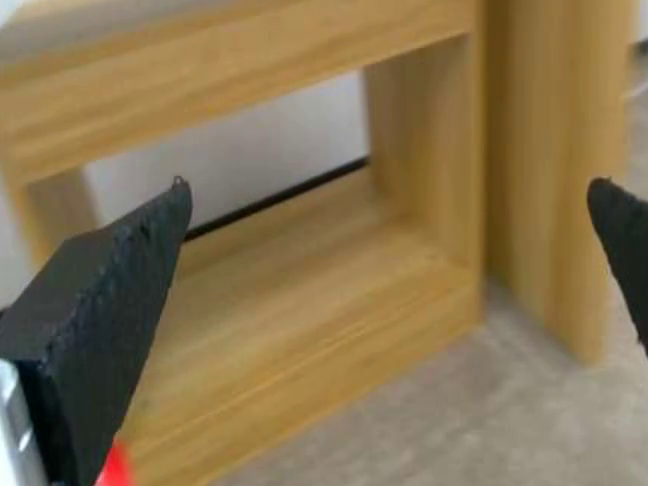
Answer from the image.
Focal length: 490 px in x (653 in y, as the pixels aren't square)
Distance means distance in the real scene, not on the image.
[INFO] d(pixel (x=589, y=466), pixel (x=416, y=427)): 23.8 cm
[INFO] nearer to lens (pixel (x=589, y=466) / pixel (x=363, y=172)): pixel (x=589, y=466)
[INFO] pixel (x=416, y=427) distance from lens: 74.2 cm
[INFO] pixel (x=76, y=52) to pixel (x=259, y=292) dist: 45.2 cm
